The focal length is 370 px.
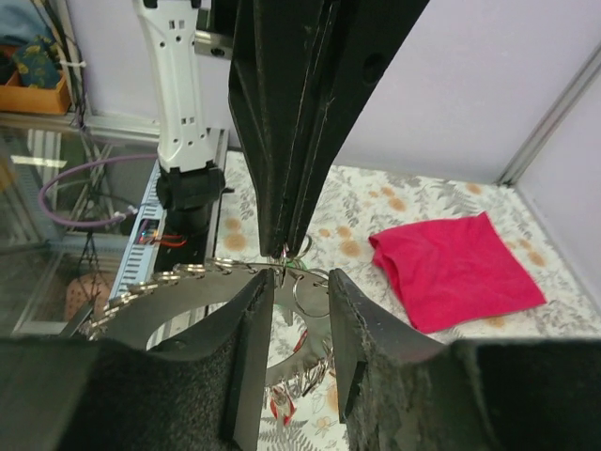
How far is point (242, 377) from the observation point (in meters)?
0.075

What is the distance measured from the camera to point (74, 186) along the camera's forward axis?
62.6cm

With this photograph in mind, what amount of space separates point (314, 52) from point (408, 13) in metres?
0.029

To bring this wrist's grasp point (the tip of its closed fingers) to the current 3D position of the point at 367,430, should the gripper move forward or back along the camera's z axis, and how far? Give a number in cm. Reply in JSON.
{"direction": "back", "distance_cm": 7.9}

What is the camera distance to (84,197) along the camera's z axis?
0.614 m

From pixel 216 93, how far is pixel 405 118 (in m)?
0.419

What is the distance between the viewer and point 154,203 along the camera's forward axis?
0.634 meters

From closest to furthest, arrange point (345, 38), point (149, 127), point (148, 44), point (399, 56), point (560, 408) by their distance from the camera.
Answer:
point (560, 408), point (345, 38), point (148, 44), point (399, 56), point (149, 127)

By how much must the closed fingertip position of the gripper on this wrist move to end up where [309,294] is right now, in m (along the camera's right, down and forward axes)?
(0.003, 0.010, 0.015)

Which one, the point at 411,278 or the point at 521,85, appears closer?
the point at 411,278

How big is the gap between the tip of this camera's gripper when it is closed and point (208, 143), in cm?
38.1

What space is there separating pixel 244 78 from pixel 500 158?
37.38 inches

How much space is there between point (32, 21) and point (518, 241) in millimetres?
1140

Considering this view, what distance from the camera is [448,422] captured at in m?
0.036

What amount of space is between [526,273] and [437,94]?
16.18 inches

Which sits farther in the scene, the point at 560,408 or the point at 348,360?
the point at 348,360

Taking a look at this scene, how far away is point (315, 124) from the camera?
125mm

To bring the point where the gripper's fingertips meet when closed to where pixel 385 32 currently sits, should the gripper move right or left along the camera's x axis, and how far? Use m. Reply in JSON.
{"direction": "right", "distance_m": 0.025}

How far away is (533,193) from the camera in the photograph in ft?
2.928

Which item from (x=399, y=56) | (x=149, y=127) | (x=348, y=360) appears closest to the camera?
(x=348, y=360)

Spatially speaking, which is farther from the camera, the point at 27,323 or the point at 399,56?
the point at 399,56

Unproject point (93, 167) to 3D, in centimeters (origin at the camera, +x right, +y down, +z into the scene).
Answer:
(-38.5, -11.3, 66.7)

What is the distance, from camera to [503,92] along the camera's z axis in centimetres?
79.5

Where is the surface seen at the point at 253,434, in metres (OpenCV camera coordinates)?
(-0.013, 0.052, 0.092)

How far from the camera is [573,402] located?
0.031 m

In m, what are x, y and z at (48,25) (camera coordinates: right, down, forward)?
(-0.445, -0.355, 0.634)

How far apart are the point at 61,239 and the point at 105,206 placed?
8.9 cm
